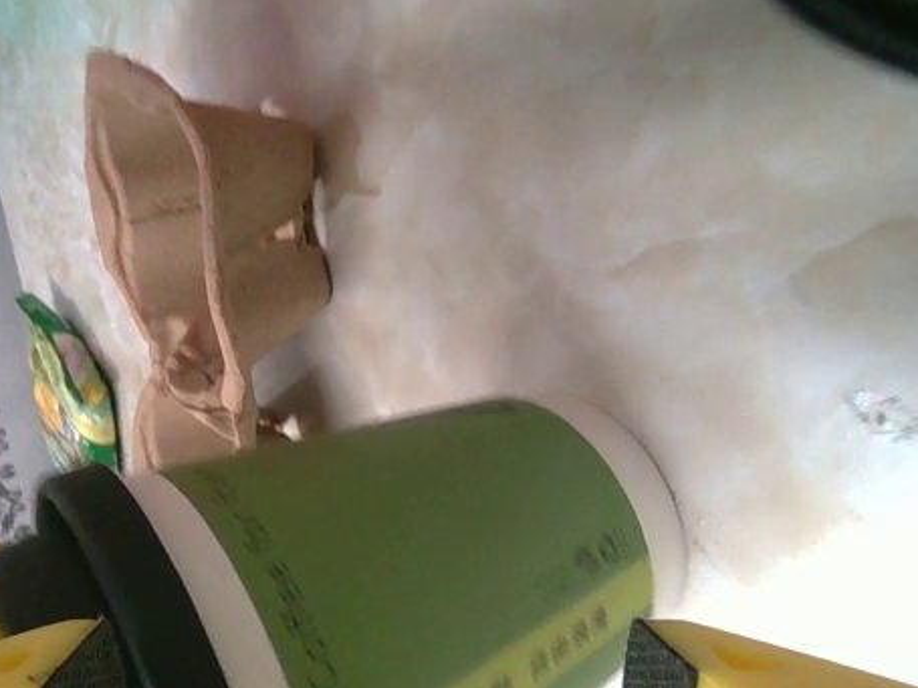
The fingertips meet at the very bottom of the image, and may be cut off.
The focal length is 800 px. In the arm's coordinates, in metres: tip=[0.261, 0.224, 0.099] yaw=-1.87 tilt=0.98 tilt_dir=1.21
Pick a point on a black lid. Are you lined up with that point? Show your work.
Black lid: pixel (93, 561)
Where the gripper would land, going straight down: (791, 448)
Gap right in the image ≈ -0.033 m
Gap up in the image ≈ 0.002 m
Image right, in the arm's axes = (cos(yaw), sin(yaw)) = (cos(-1.87), sin(-1.87)) = (-0.295, -0.956)
Image up, in the arm's axes = (-sin(yaw), cos(yaw)) = (0.956, -0.295)
Move = gap right · image right + gap up · image up = -0.033 · (-0.295, -0.956) + 0.002 · (0.956, -0.295) = (0.012, 0.031) m
Goal = tip + move = (0.261, 0.224) + (0.012, 0.031) = (0.273, 0.255) m
Length of the move = √(0.012² + 0.031²) = 0.033 m
Lined up (within 0.02 m)? 0.033 ≥ 0.02, so no
